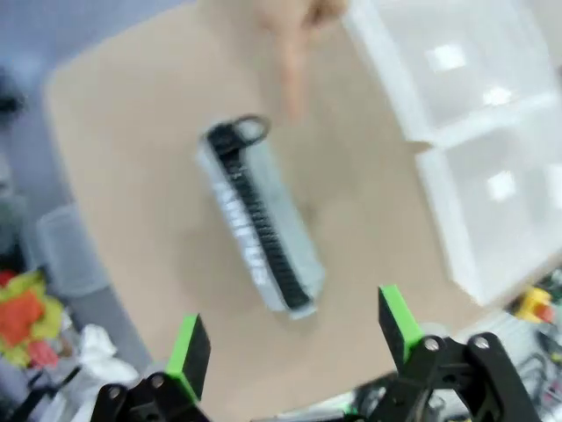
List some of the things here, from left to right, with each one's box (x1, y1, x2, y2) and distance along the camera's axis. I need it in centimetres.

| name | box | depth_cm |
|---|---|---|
| yellow and orange toy | [0, 272, 62, 367] | 101.2 |
| clear plastic container | [37, 204, 109, 297] | 117.3 |
| white crumpled plastic bag | [57, 324, 140, 422] | 121.4 |
| translucent plastic bin | [348, 0, 557, 145] | 38.0 |
| translucent plastic bin | [417, 103, 562, 304] | 40.9 |
| yellow and orange toy | [515, 287, 554, 324] | 52.7 |

